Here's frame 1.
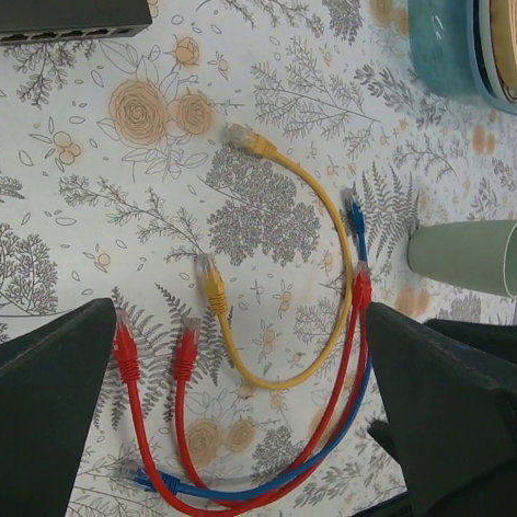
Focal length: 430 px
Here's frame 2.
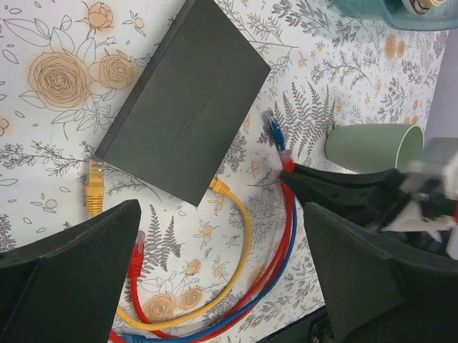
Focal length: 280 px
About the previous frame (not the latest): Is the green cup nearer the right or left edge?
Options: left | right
right

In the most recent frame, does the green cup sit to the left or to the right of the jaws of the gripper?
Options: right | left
right

